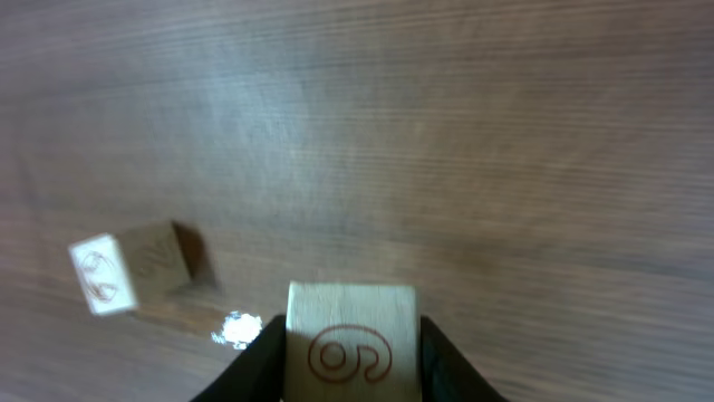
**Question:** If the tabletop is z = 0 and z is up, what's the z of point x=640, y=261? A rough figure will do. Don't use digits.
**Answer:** zero millimetres

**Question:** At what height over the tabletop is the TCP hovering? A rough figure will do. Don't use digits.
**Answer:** forty-four millimetres

